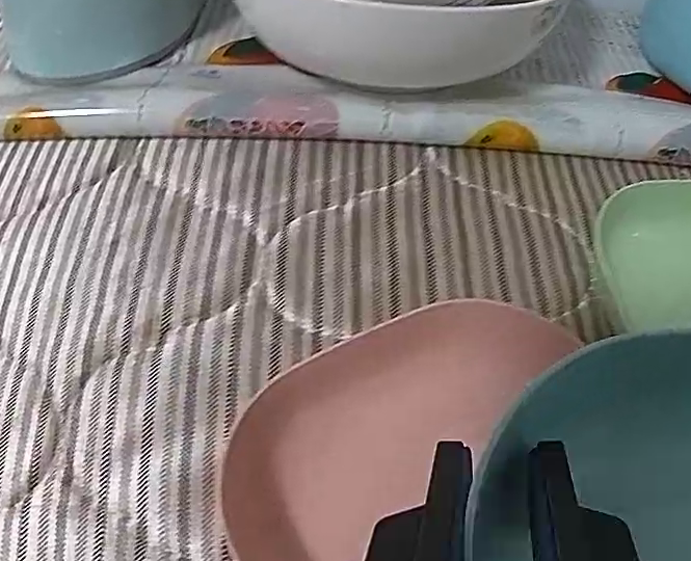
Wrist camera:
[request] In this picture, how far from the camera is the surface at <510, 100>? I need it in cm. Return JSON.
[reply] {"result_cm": 31.9}
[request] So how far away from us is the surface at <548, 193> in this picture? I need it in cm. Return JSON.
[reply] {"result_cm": 30.5}
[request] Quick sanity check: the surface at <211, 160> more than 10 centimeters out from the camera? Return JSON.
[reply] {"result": true}
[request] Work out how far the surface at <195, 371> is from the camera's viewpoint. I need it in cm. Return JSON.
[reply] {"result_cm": 24.3}
